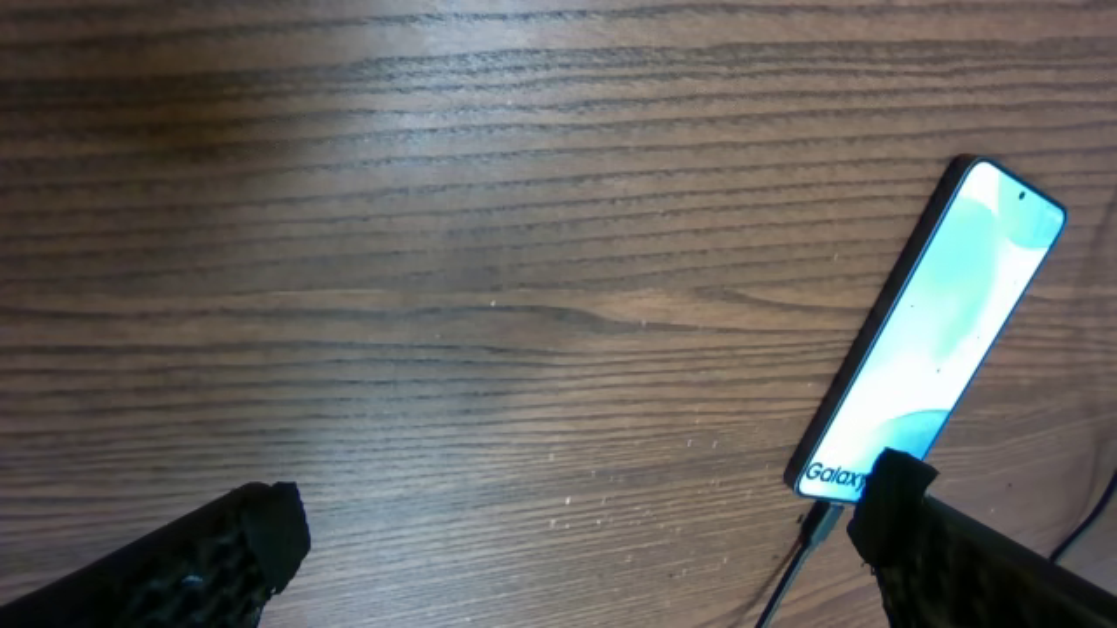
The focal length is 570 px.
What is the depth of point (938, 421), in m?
0.265
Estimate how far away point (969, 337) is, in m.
0.251
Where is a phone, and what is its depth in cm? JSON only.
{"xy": [990, 224], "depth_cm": 22.9}
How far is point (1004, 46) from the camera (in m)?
0.209
